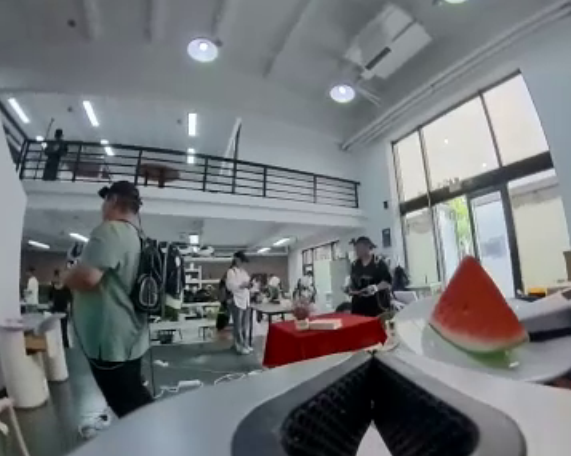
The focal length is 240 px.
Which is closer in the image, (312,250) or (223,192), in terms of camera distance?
(223,192)

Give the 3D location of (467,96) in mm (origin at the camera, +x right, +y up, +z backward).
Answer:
(3516, 2815, -3646)

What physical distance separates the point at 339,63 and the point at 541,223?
218.90 inches

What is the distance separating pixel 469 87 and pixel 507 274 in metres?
3.739

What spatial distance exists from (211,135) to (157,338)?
542.2 centimetres

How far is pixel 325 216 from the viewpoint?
19.121 feet

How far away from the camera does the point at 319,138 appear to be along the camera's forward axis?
6565 mm

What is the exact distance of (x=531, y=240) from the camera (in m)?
2.524

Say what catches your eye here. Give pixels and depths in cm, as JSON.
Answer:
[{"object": "railed balcony", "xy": [171, 167], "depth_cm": 548.3}]

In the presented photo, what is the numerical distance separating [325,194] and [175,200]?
346.3cm

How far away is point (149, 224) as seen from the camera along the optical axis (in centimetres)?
533.7

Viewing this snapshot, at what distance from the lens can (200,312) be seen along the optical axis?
17.357 ft

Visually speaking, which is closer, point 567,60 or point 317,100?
point 567,60

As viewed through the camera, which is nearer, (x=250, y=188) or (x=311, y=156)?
(x=250, y=188)

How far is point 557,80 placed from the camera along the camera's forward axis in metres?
1.815

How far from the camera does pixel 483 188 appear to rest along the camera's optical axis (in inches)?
132.18

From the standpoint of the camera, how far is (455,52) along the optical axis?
3.377 metres

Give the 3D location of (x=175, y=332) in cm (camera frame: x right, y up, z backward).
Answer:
(-240.7, -211.9, -501.4)
